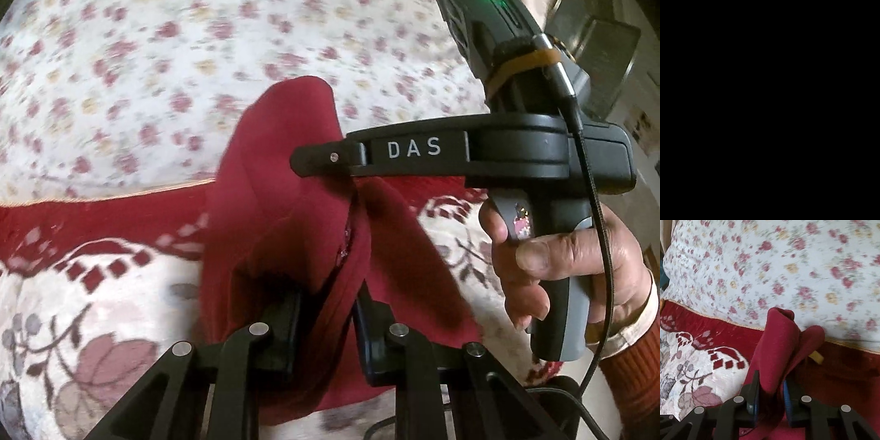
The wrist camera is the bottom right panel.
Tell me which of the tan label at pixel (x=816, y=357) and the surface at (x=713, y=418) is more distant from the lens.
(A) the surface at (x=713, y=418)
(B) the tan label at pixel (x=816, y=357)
B

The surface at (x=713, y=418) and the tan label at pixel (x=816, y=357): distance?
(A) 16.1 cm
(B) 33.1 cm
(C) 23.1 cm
C

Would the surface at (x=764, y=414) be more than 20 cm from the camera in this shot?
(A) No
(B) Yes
A

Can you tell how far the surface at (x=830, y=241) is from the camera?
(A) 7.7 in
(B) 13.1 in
A

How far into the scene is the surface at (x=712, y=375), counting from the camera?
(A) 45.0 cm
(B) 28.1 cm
B

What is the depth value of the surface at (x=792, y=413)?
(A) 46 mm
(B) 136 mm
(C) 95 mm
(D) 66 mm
D

